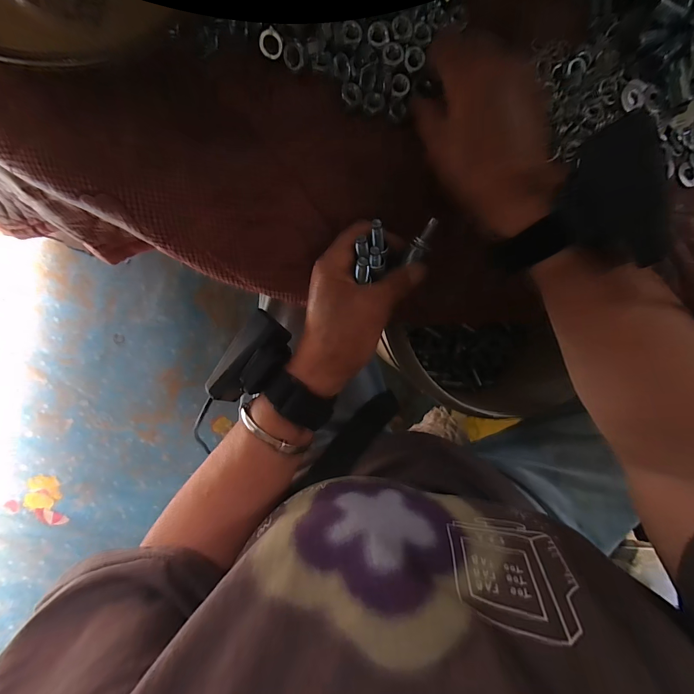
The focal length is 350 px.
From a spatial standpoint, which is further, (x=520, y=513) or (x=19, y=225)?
(x=19, y=225)

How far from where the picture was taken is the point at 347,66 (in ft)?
0.805

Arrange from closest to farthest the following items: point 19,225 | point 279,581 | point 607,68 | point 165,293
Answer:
point 279,581 → point 607,68 → point 19,225 → point 165,293

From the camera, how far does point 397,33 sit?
24.8cm

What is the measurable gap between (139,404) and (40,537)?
340mm

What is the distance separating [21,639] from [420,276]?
310 mm

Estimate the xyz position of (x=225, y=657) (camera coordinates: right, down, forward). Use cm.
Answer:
(-5.1, 13.1, 14.6)

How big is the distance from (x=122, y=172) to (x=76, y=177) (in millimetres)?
27

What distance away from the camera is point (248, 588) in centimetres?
17.0

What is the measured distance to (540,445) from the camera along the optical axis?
405 millimetres

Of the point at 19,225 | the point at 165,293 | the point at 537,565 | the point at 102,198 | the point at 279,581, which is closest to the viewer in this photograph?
the point at 279,581

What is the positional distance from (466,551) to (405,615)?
2.12 inches

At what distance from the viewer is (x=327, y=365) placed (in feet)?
0.772

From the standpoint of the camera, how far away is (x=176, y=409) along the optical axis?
76.2 centimetres

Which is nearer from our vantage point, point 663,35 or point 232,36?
point 232,36

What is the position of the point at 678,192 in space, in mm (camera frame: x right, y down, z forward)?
(274, -128, 286)

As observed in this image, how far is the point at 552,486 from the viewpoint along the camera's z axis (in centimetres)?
35.9

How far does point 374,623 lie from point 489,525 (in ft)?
0.314

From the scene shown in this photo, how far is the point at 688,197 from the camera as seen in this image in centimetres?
28.5

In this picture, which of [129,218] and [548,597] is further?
[129,218]

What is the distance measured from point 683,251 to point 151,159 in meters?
0.418

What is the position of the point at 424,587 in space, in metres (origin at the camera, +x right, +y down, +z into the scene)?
(0.039, 0.122, 0.175)

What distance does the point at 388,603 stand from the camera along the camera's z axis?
0.558 ft
